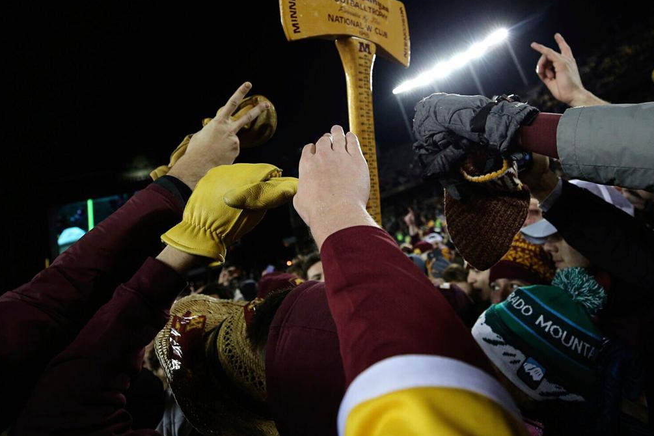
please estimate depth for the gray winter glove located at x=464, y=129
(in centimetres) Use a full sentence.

The gray winter glove located at x=464, y=129 appears at a camera distance of 72.3 cm.

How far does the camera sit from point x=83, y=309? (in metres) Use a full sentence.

From the viewpoint of this photo, point x=83, y=309 is 0.673 m away.

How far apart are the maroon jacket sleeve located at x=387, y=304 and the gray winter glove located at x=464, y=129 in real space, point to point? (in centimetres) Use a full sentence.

The maroon jacket sleeve located at x=387, y=304 and the gray winter glove located at x=464, y=129 are 41.7 cm apart.

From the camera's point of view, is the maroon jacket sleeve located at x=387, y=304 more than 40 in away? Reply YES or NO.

NO

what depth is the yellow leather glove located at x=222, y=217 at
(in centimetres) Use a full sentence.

The depth of the yellow leather glove located at x=222, y=217 is 64.1 cm.

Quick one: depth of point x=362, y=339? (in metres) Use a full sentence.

Relative to the camera, point x=362, y=339 sits at a depth of 0.394 m.

